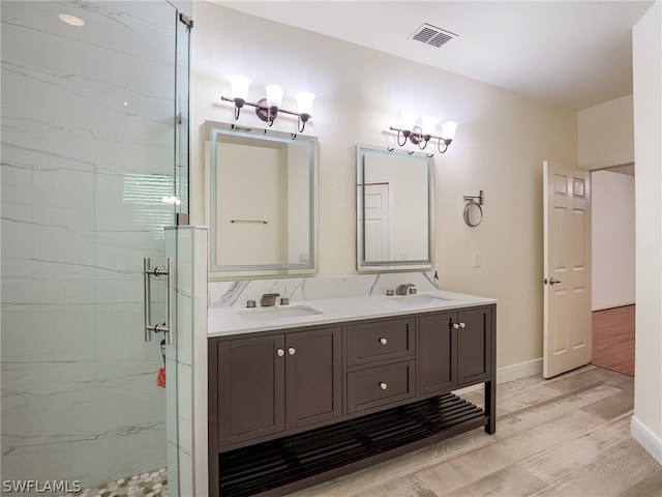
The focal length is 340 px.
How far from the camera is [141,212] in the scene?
159cm

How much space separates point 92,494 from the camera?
157cm

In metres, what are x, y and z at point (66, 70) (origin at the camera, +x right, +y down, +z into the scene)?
(-1.13, -0.76, 1.48)

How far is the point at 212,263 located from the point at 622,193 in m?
7.42

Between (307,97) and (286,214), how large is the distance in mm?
738

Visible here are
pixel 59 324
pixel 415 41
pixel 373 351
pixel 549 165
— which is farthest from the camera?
pixel 549 165

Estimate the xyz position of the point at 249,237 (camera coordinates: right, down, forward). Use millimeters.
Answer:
(-493, -66, 2092)

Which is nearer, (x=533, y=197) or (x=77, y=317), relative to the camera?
(x=77, y=317)

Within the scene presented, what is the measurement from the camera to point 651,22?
207cm

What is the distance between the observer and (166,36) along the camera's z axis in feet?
5.60

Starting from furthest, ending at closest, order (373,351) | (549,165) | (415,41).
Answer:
(549,165) > (415,41) > (373,351)

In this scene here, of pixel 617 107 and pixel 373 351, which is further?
pixel 617 107

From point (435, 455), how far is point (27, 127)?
2.57 meters

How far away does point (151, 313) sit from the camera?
153 cm

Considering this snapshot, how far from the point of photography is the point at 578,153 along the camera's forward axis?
11.8 ft

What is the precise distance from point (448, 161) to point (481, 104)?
2.18 feet

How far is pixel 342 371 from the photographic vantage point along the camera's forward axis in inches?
69.1

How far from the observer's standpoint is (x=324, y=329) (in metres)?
1.71

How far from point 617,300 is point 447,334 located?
6.05 metres

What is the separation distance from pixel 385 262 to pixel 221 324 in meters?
1.32

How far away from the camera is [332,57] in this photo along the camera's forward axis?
7.77 ft

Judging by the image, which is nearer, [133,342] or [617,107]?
[133,342]

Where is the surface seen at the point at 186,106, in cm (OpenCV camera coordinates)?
(-71, -70, 168)
